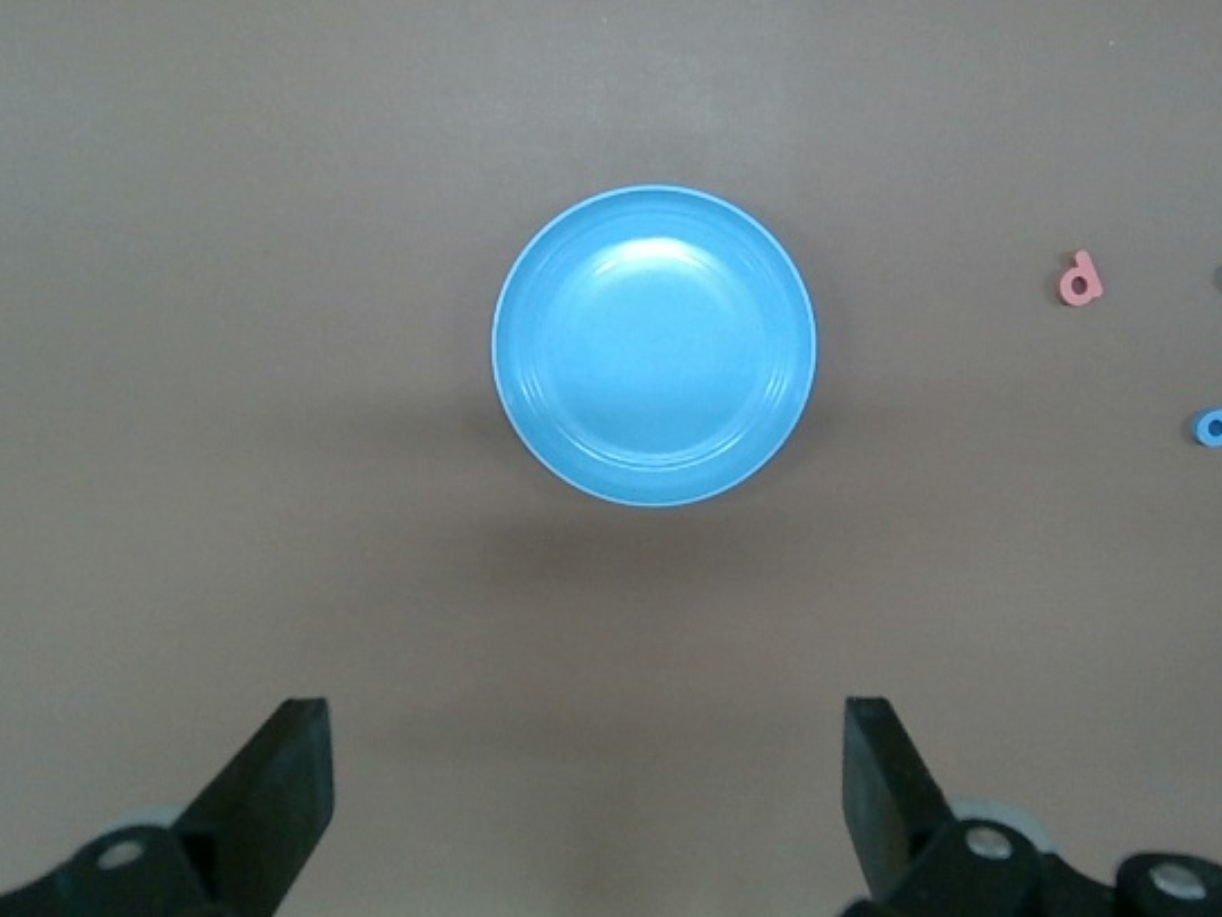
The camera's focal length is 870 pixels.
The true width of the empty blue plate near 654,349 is 19.9 cm.
